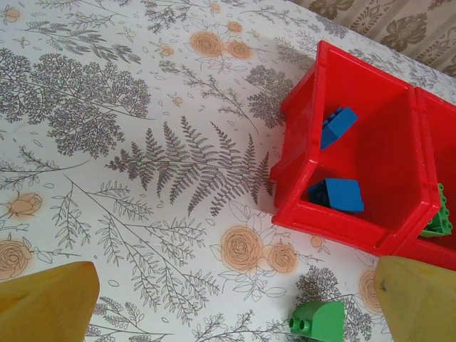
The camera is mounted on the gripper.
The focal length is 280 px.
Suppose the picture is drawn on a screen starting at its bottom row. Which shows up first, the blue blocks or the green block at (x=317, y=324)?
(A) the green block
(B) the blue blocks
(A)
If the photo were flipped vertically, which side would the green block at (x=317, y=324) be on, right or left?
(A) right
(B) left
(A)
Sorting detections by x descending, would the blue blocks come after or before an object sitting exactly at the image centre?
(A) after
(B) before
(B)
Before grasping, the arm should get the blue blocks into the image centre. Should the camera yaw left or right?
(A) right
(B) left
(A)
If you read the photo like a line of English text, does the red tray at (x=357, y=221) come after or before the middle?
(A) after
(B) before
(A)
